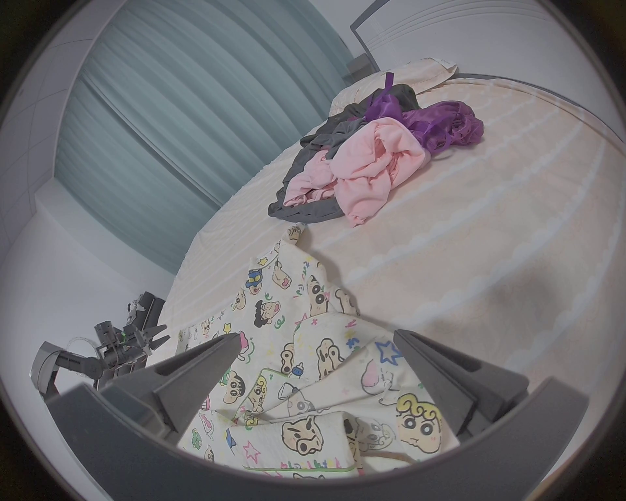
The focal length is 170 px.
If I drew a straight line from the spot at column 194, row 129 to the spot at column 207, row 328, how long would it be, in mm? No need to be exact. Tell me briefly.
Looks like 1554 mm.
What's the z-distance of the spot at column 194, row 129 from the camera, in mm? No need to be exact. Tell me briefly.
1024 mm or so.
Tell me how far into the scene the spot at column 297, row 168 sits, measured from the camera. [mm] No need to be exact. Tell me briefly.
Roughly 417 mm.
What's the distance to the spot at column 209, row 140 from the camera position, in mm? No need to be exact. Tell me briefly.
Approximately 1122 mm.
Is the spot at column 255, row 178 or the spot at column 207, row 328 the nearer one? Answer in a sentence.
Pretty sure it's the spot at column 207, row 328.
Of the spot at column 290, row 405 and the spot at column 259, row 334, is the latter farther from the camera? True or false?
true
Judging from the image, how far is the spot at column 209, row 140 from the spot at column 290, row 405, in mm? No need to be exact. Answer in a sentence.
They're about 1690 mm apart.
